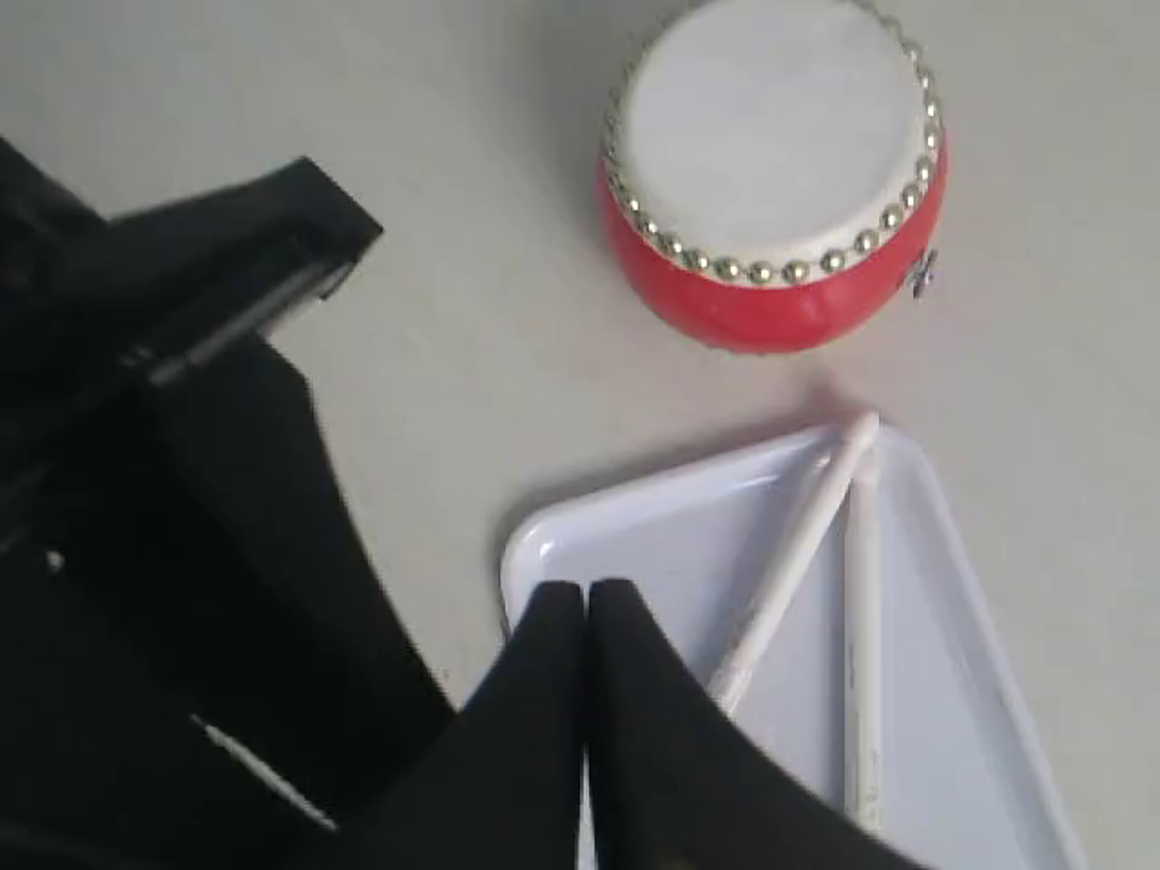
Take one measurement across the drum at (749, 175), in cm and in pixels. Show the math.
Physical size ≈ 13.5 cm
Edges: (600, 175), (945, 175)
Apparent size = 945 - 600 = 345 px
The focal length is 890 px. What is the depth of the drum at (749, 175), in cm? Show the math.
Depth = focal length * physical size / apparent size = 890 * 13.5 / 345 = 34.8 cm
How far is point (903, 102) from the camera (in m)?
0.341
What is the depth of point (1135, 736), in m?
0.366
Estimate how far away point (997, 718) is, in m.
0.371
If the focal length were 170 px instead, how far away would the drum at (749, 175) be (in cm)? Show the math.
Depth = focal length * physical size / apparent size = 170 * 13.5 / 345 = 6.7 cm
